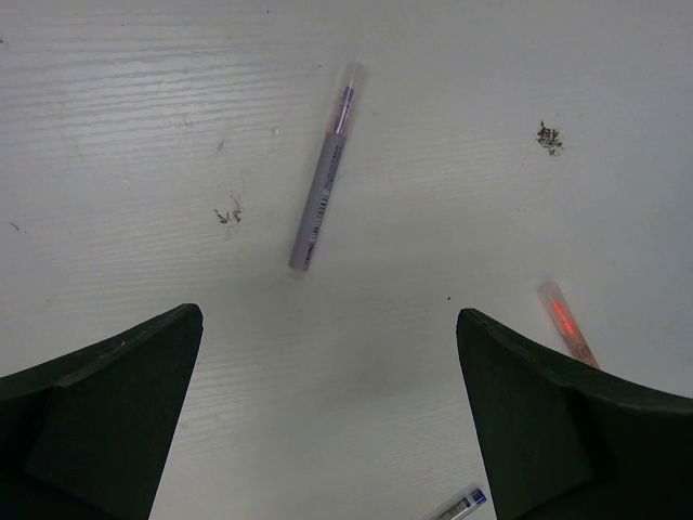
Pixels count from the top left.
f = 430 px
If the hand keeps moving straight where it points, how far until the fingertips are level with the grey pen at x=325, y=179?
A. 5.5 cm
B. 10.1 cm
B
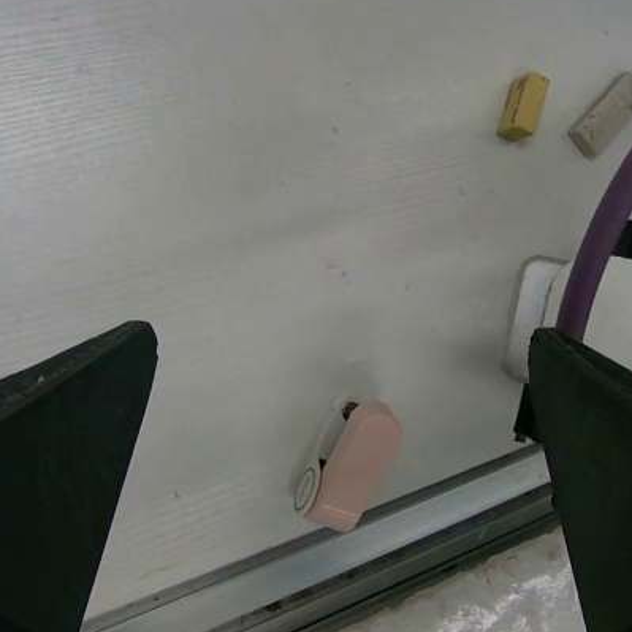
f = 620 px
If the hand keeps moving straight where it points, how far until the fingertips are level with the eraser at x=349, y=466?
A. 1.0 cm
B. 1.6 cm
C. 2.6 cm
C
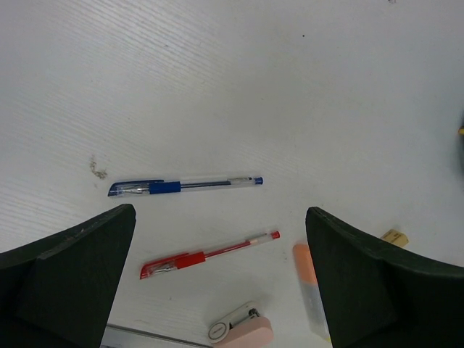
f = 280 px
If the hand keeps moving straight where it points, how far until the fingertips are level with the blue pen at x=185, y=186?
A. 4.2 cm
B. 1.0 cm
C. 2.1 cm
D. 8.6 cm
D
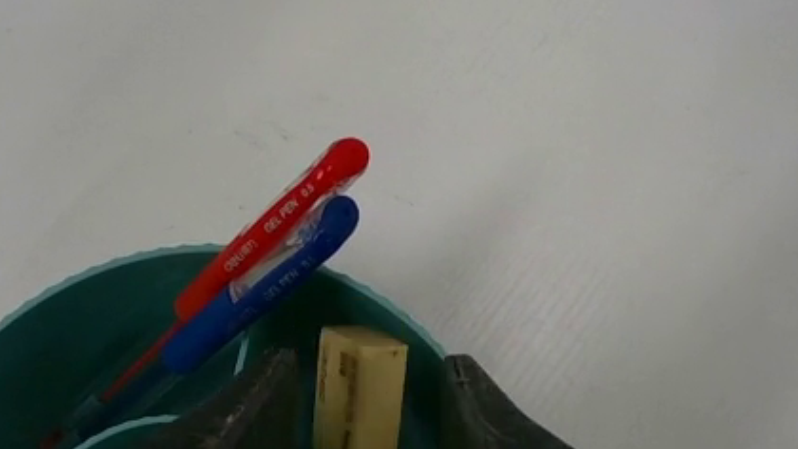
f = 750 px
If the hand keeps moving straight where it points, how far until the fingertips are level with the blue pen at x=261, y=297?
1.6 cm
